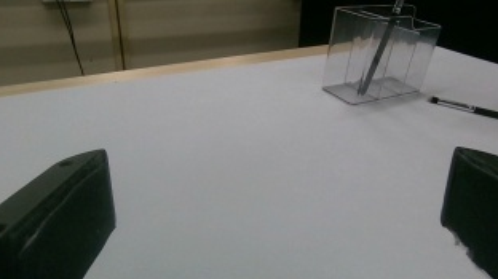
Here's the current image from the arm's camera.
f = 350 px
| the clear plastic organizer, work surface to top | 9.8 centimeters |
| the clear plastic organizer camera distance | 37.9 centimeters |
